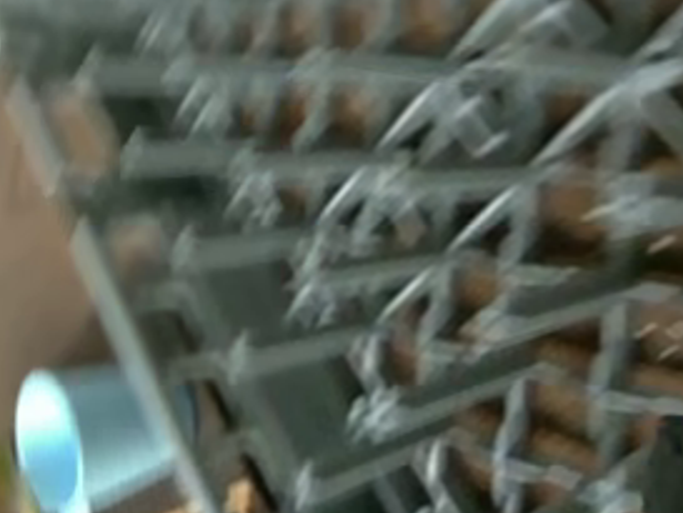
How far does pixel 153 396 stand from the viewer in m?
0.345

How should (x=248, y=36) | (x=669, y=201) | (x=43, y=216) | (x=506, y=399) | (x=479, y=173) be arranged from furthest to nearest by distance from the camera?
(x=43, y=216)
(x=248, y=36)
(x=506, y=399)
(x=479, y=173)
(x=669, y=201)

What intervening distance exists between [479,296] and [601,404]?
6.5 cm

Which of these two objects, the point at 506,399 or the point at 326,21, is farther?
the point at 326,21

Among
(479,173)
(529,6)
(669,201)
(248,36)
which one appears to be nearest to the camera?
(669,201)

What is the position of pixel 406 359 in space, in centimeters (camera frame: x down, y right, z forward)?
(4.6, 2.9, 37.4)

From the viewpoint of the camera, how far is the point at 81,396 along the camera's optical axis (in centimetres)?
44.1

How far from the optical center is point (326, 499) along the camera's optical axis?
1.155 ft

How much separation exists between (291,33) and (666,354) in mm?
220

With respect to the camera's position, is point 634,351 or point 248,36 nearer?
point 634,351

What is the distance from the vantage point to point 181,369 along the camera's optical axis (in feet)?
1.169

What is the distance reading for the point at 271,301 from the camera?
404 mm

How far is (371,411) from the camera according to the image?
37.6cm

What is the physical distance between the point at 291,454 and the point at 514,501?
0.312 ft

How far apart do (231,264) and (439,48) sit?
151 millimetres

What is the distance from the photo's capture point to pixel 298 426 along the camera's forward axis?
36.9 cm

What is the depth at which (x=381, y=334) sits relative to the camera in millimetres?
373

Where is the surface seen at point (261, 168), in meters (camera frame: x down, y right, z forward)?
(-0.045, -0.041, 0.414)

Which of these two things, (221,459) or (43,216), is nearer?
(221,459)

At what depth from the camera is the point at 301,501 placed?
34.8 cm

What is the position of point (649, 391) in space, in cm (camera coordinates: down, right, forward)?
(4.7, 10.7, 29.2)

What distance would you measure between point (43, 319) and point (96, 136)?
0.267m

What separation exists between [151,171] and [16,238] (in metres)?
0.292
